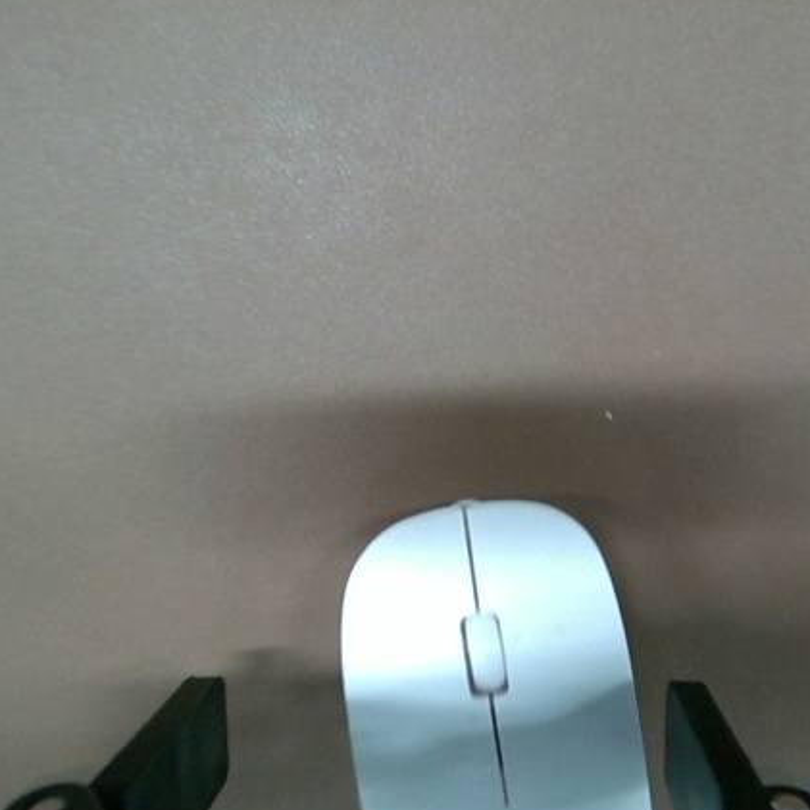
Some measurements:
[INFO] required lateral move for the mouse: Right.
